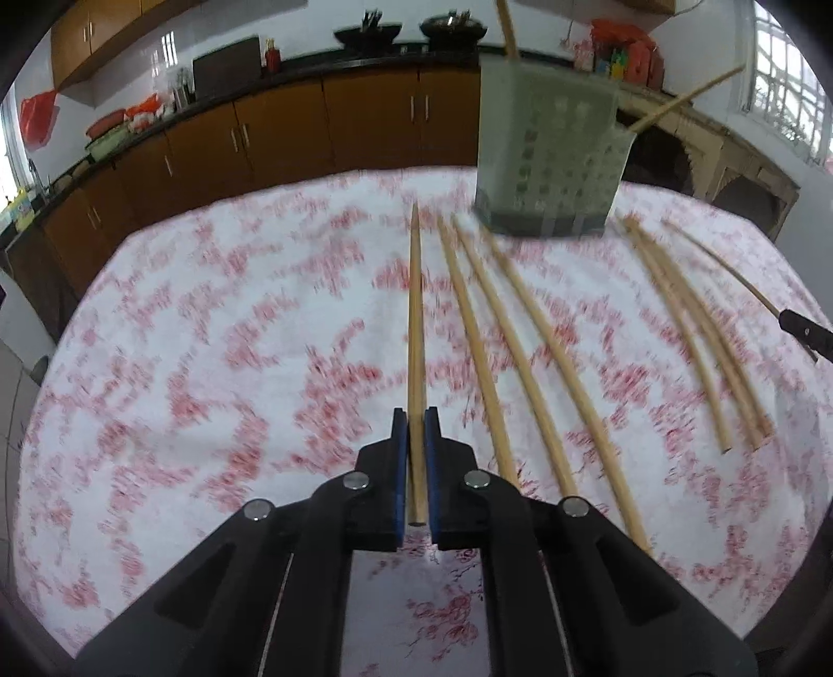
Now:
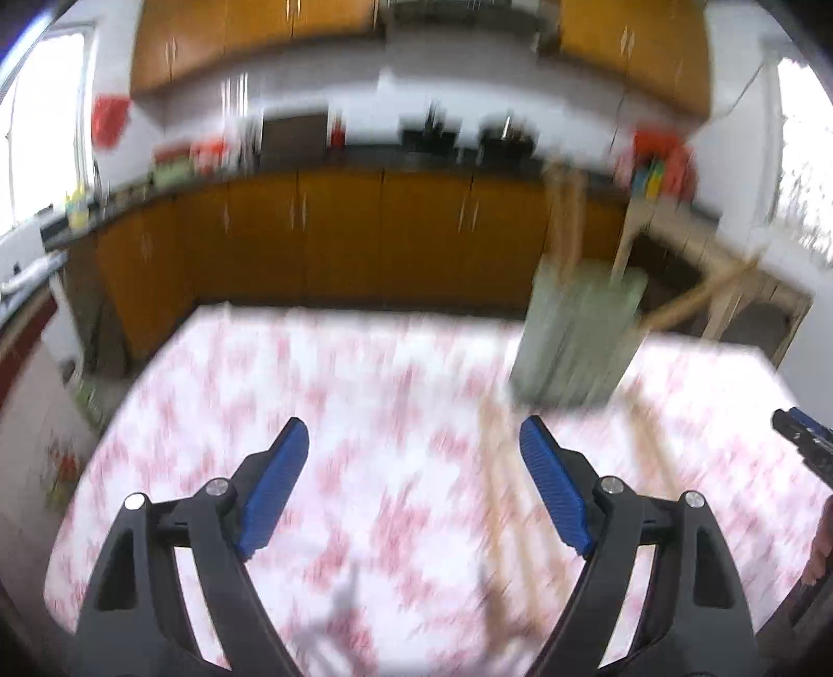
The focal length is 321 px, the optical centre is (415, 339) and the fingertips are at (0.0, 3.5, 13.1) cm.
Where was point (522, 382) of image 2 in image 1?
[490, 199]
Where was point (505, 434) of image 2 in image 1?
[478, 259]
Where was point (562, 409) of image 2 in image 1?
[546, 238]
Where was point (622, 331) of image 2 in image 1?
[601, 128]
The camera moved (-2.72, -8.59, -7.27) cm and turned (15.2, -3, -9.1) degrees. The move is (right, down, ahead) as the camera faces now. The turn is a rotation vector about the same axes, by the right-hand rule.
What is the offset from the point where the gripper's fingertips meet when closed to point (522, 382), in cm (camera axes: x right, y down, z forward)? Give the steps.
Same point in image 1: (490, 199)
Lens distortion: too large to triangulate
Depth ≈ 32.2 cm
Right of the camera ≈ 11.3 cm
Down from the camera ≈ 4.5 cm
Offset = (right, down, depth) − fingertips = (11.3, 4.5, 32.2) − (0.0, 3.5, 13.1) = (11.3, 1.0, 19.1) cm
Between the fingers? no
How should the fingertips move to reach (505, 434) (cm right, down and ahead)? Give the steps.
Same point in image 1: (478, 259)
Lens distortion: too large to triangulate
Depth ≈ 30.8 cm
Right of the camera ≈ 9.2 cm
Down from the camera ≈ 9.6 cm
Offset = (right, down, depth) − fingertips = (9.2, 9.6, 30.8) − (0.0, 3.5, 13.1) = (9.2, 6.1, 17.7) cm
Between the fingers? no
